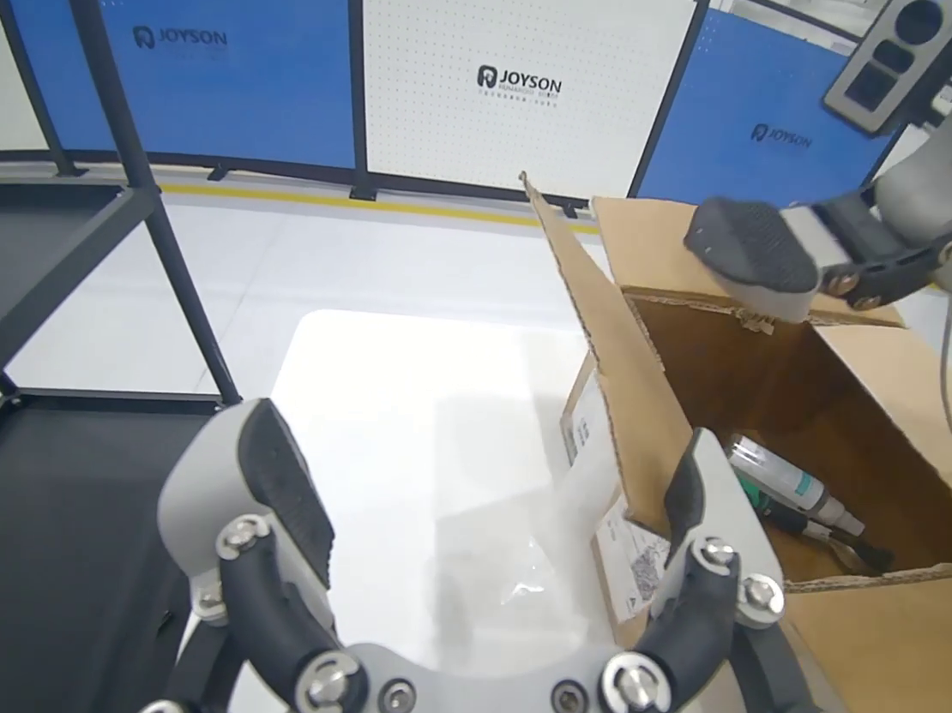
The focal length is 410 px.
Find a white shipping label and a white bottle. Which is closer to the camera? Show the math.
White shipping label: pixel (635, 557), depth ≈ 27.3 cm
White bottle: pixel (792, 485), depth ≈ 36.9 cm
Depths: 27.3 < 36.9
Closer: white shipping label
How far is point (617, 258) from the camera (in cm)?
33.3
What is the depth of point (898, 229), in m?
0.123
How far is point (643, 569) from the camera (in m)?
0.263
